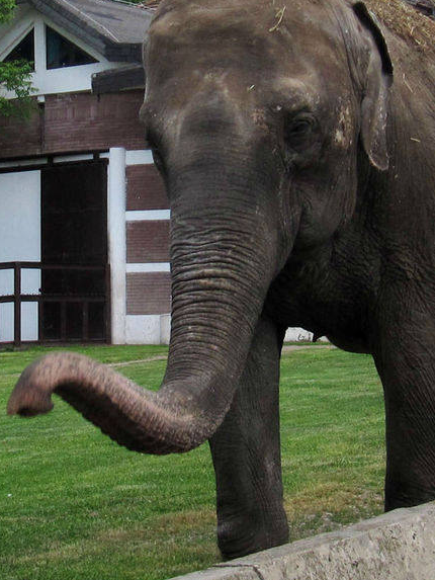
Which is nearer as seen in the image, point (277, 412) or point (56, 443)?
point (277, 412)

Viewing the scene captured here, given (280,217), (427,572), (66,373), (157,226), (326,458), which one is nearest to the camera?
(66,373)

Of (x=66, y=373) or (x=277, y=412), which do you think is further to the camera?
(x=277, y=412)

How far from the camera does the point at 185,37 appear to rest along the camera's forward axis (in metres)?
4.93

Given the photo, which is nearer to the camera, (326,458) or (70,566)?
(70,566)

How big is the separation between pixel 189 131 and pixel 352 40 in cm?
102

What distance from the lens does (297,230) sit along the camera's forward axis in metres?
4.94

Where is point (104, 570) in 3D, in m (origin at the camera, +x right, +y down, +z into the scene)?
(-0.51, 1.28, 5.77)

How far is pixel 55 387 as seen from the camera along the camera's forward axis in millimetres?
3020

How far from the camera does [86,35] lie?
2513cm

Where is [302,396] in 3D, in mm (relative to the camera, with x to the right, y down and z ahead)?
(904, 1123, 13317)

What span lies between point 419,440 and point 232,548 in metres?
0.96

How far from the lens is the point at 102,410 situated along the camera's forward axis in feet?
10.9

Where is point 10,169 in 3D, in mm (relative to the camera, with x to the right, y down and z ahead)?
(-4392, -2557, 26868)

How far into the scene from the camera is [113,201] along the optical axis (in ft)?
82.6

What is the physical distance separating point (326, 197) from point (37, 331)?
21.9 meters

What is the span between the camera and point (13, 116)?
2628cm

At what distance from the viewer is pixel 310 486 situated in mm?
7809

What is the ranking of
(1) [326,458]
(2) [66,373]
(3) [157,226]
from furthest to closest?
(3) [157,226] > (1) [326,458] > (2) [66,373]

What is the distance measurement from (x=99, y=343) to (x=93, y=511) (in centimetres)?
1788

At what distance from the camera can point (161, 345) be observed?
2385 cm

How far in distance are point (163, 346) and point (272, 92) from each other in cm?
1873

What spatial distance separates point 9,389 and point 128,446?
12.0 meters
